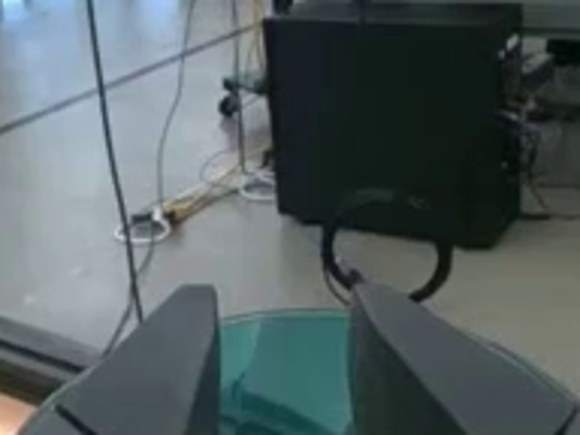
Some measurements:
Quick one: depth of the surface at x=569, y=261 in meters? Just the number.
2.49

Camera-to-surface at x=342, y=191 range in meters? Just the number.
2.59

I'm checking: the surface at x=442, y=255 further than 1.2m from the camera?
Yes

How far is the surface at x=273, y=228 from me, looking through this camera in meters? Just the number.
2.68

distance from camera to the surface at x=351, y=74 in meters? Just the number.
2.45

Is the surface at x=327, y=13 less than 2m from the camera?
No

